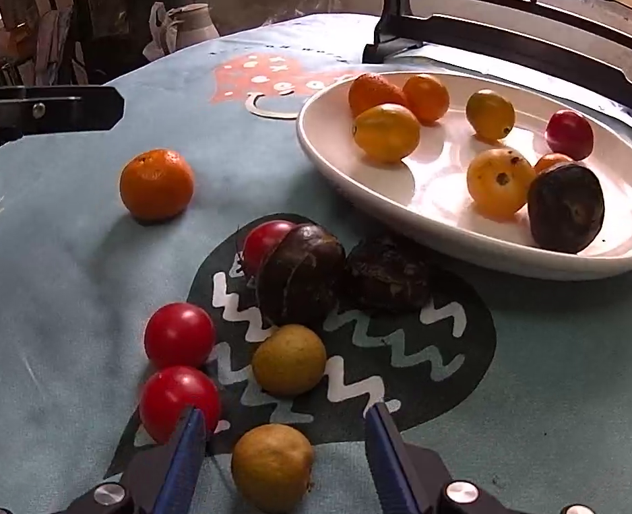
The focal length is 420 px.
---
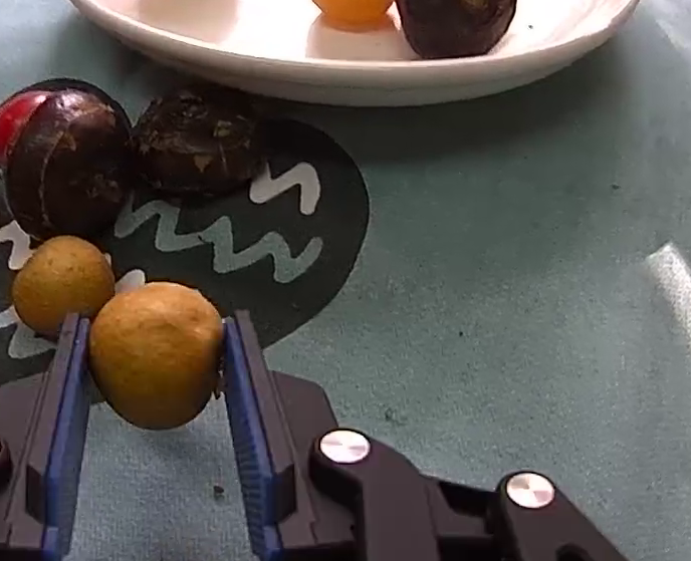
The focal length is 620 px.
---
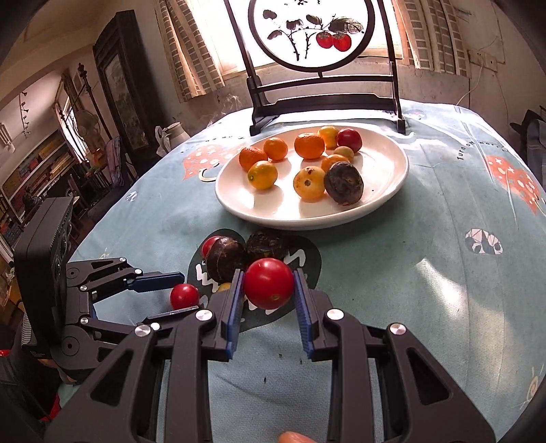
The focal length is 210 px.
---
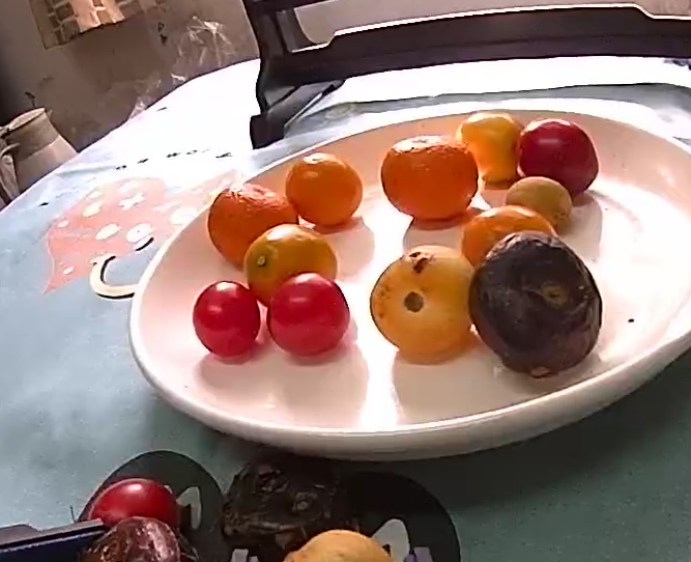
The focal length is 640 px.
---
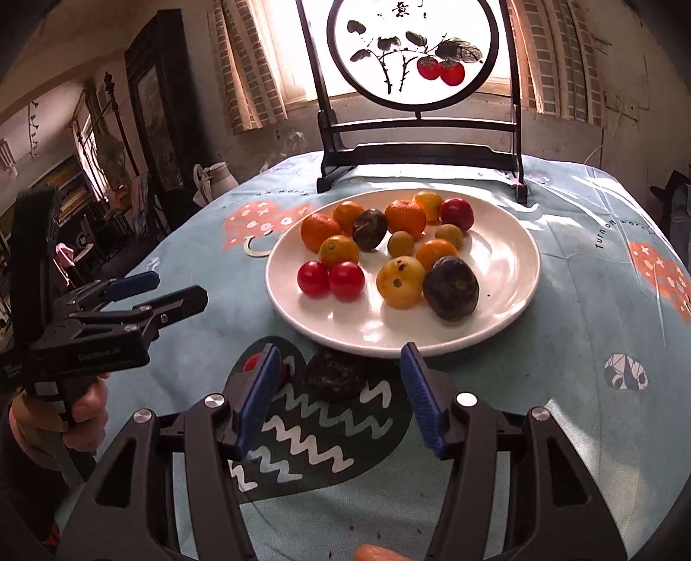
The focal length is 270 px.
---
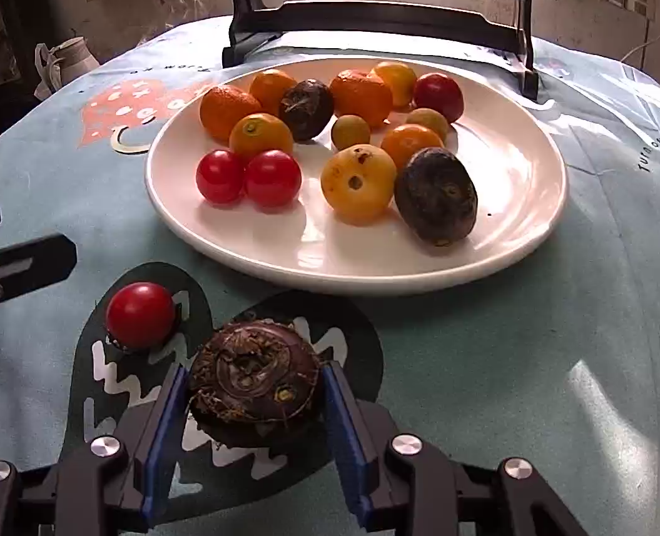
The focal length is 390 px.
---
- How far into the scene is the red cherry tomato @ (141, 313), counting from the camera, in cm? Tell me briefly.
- Close to 14.6 centimetres.
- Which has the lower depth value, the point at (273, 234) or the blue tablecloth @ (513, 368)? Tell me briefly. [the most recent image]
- The blue tablecloth @ (513, 368), by the look of it.
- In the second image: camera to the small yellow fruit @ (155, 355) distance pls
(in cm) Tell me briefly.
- 10.4 centimetres.
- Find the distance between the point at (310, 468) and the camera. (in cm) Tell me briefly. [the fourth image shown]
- Its depth is about 18.4 centimetres.
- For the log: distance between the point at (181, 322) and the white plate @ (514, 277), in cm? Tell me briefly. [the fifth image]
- It comes to 33.7 centimetres.
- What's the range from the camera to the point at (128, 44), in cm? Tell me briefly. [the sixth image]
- Around 108.6 centimetres.
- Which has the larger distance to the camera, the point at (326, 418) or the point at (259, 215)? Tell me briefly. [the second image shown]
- The point at (259, 215) is further.
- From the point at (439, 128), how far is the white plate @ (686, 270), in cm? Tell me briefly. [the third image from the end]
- Estimated: 18.2 centimetres.
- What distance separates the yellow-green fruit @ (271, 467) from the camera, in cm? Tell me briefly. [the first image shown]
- About 11.1 centimetres from the camera.
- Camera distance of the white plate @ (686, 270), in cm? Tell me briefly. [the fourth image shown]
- Its depth is about 21.9 centimetres.
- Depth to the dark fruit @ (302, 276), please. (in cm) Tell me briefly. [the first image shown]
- Approximately 15.6 centimetres.
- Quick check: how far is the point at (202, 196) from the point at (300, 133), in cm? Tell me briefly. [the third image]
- Roughly 20.5 centimetres in a straight line.
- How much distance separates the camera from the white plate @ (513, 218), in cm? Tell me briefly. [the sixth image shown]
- Looks like 18.4 centimetres.
